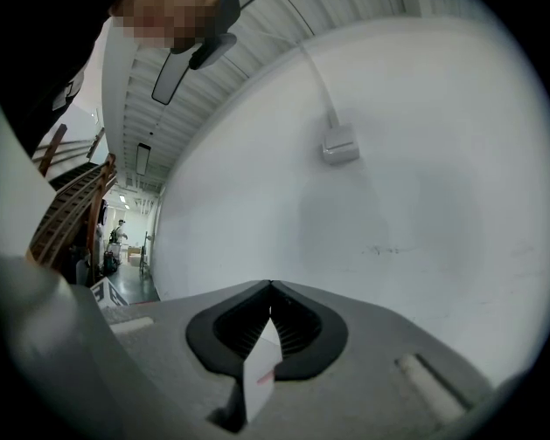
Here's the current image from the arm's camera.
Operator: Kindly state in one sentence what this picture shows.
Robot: The picture shows a fisheye view from a gripper facing a white wall inside a room, with a person visible in the distance.
Operator: what depth is the point @ 389,170 at
Round it.
Robot: 23 centimetres
Operator: The point at 182,154 closer than 84 centimetres to the lens?
Robot: nope
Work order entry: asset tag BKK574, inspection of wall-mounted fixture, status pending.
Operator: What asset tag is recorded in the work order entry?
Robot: BKK574
Operator: If I'm looking through this camera, how far away is the point at 355,198? Round it.
Robot: 27 centimetres
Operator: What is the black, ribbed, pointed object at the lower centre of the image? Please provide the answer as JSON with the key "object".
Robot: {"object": "gripper"}
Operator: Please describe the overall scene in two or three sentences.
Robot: The view is a wide-angle, distorted image of an indoor space with a large white wall and a ribbed ceiling fitted with elongated light fixtures. A grey device with a black gripper holding a thin white piece occupies the foreground. On the left, brown wooden structures are visible, and a person stands in the background.
